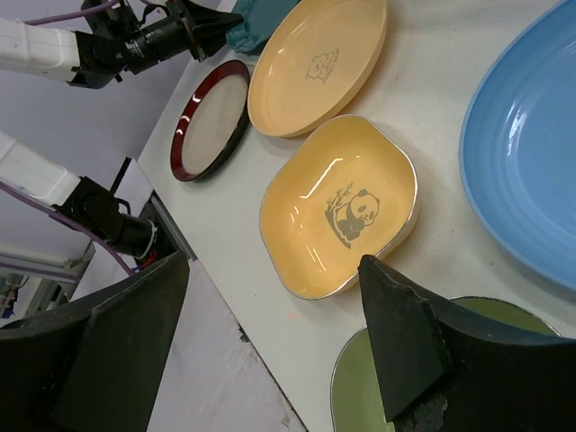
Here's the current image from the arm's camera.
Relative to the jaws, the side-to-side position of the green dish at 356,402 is 53 mm to the right.
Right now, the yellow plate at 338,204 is 187 mm from the gripper tips.
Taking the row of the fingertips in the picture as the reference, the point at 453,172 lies above it.
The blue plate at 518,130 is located 193 mm from the end effector's fingertips.
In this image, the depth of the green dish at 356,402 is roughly 238 mm.
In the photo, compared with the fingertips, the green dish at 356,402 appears lower.
